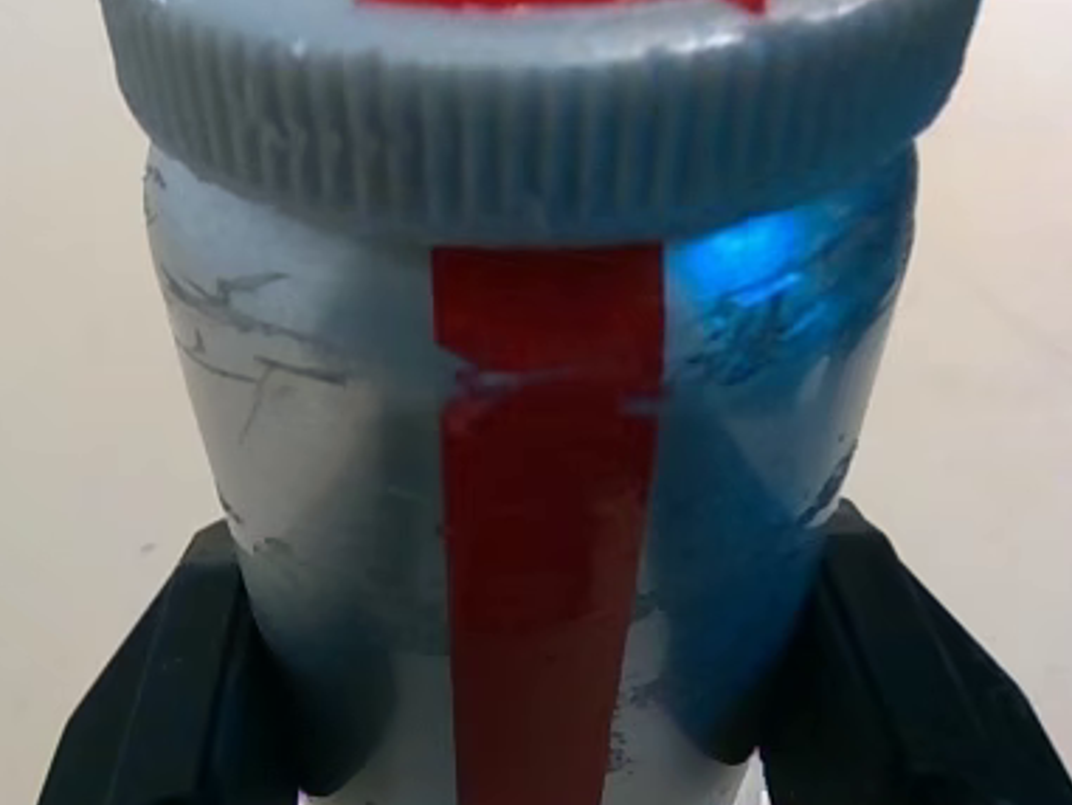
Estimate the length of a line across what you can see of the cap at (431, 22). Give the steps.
Physical size ≈ 4.5 cm
Endpoints: (108, 22), (969, 22)
Apparent size = 969 - 108 = 861 px
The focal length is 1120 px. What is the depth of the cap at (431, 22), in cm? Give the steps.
Distance = focal length × physical size / apparent size = 1120 × 4.5 / 861 = 5.9 cm
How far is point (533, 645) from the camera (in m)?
0.08
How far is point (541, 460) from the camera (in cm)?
6.5
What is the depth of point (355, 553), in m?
0.07
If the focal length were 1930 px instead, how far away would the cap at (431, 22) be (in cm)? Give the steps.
Distance = focal length × physical size / apparent size = 1930 × 4.5 / 861 = 10.1 cm
